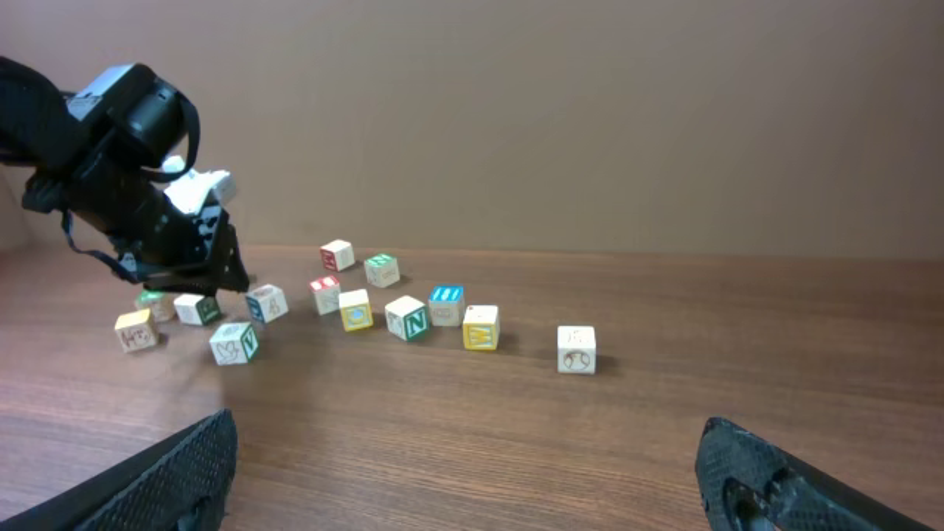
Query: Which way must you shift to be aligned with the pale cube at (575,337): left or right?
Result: right
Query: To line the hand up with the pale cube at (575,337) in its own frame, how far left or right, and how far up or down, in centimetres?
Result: right: 8.8 cm, down: 14.9 cm
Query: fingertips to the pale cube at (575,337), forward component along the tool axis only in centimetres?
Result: 26.6 cm
